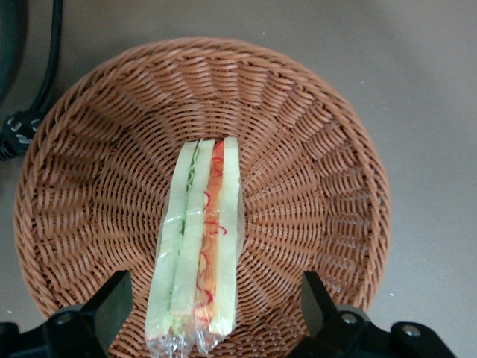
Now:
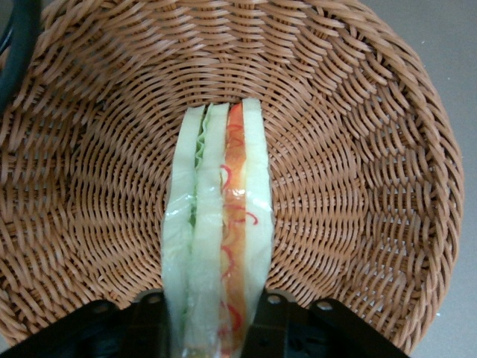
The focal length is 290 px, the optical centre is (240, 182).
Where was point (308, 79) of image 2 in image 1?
[274, 116]
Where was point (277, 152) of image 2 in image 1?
[253, 174]
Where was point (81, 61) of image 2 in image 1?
[101, 114]
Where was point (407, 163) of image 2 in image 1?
[350, 178]
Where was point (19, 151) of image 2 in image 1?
[56, 184]
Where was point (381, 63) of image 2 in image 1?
[323, 108]
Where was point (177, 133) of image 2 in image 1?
[174, 163]
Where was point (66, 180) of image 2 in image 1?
[90, 203]
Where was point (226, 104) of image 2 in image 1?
[213, 140]
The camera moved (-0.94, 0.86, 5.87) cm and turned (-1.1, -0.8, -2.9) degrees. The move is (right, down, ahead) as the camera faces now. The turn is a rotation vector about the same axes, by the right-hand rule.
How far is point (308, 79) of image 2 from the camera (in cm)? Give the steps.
In image 1: (274, 116)
Lens distortion: small
With the camera's turn undone = (274, 116) rotated by (1.1, 0.8, 2.9) degrees = (282, 112)
Disparity in y = 112 - 79 = 33 px
Pixels from centre = 112 - 182 = -70 px
Depth = (focal length * move down - pixels from centre * move ahead) / disparity = (290 * 0.86 - (-70) * 5.87) / 33 = (249.4 - (-410.9)) / 33 = 660.3 / 33 = 20.0 cm
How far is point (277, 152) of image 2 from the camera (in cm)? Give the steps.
In image 1: (253, 174)
Lens distortion: small
With the camera's turn undone = (253, 174) rotated by (1.1, 0.8, 2.9) degrees = (258, 169)
Disparity in x = 258 - 277 = -19 px
Pixels from centre = 258 - 240 = 18 px
Depth = (focal length * move right - pixels from centre * move ahead) / disparity = (290 * (-0.94) - 18 * 5.87) / (-19) = (-272.6 - 105.66) / (-19) = -378.26 / (-19) = 19.9 cm
